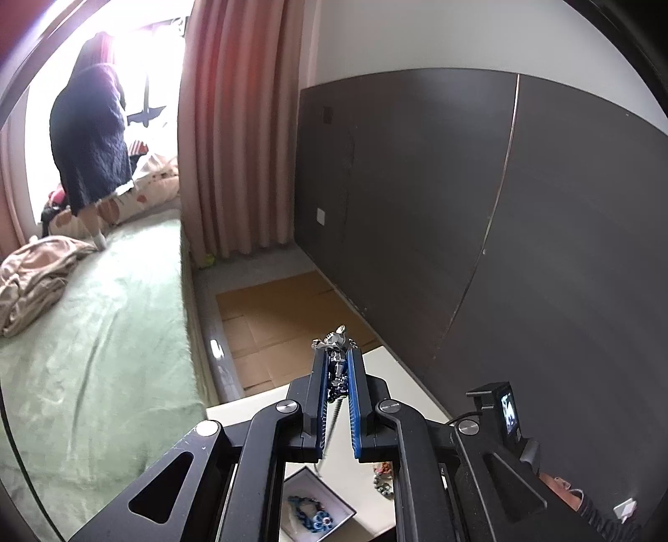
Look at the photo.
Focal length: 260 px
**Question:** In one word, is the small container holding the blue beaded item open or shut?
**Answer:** Open

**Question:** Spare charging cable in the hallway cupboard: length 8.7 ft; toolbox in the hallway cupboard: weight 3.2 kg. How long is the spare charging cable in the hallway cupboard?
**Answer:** 8.7 ft

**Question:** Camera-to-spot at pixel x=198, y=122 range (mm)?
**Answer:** ~1096 mm

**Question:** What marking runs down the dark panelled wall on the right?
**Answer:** A thin, pale line runs down it like a seam.

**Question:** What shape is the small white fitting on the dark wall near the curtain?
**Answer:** Roughly square

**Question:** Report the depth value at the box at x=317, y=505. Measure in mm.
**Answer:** ~315 mm

